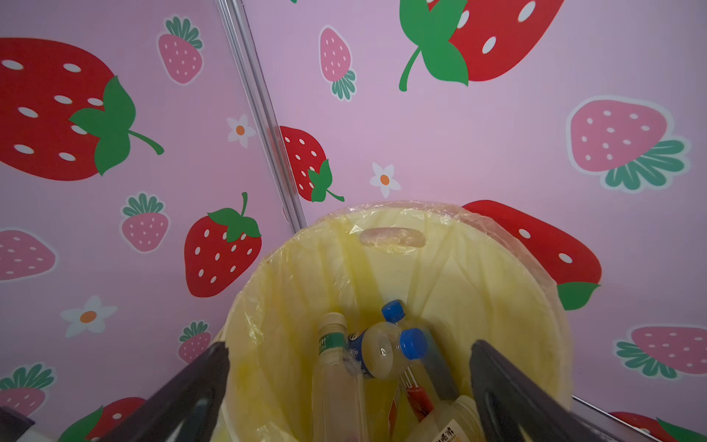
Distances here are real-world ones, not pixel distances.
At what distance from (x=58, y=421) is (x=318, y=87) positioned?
67.2 cm

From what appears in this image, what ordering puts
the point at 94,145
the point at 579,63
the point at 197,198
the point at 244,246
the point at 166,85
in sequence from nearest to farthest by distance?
the point at 579,63
the point at 94,145
the point at 166,85
the point at 197,198
the point at 244,246

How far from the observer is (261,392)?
0.191m

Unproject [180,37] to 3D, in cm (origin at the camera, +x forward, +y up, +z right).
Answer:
(41.5, 27.9, -28.4)

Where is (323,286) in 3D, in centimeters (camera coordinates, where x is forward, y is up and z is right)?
(34.9, -9.4, -3.7)

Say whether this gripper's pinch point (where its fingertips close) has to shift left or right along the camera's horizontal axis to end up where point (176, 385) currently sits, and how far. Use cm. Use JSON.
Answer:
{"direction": "left", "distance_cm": 4.9}

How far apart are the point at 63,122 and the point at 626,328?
77.2 cm

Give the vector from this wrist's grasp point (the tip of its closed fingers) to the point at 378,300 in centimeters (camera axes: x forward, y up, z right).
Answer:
(29.5, -7.4, 4.7)

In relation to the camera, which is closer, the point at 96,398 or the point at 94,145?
the point at 94,145

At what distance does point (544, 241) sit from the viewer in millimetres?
319

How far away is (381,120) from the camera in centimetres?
38.9

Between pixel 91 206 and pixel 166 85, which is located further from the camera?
pixel 166 85

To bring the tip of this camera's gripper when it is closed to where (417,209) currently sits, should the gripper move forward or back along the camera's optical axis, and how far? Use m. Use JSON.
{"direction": "forward", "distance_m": 0.209}

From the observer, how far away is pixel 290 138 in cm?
55.1

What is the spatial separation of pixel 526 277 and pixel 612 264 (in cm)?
17.7

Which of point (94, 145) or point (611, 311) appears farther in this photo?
point (94, 145)

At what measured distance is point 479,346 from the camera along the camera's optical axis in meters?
0.089

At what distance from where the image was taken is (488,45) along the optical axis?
26.4 cm

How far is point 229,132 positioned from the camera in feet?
1.668

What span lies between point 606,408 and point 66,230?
82.7cm

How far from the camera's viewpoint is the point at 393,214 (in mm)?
319

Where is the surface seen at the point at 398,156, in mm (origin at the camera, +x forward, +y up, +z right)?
(400, 89, 79)

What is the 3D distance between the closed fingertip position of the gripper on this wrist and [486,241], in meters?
0.205

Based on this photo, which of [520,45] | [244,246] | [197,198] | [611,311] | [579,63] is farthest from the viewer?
[244,246]

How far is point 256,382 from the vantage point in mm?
196

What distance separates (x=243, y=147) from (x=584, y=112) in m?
0.546

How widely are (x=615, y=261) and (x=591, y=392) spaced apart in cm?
22.2
